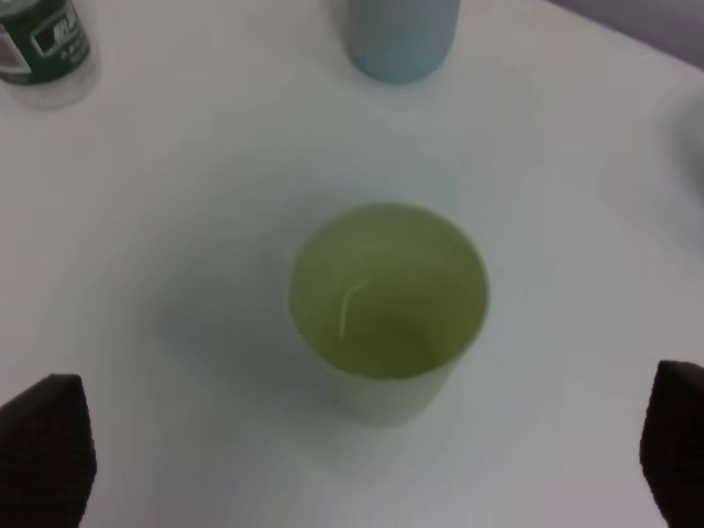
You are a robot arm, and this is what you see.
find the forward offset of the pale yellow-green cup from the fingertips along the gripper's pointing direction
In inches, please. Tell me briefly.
It's 7.1 inches.
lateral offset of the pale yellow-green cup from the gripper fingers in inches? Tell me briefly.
Should be 0.6 inches to the right.
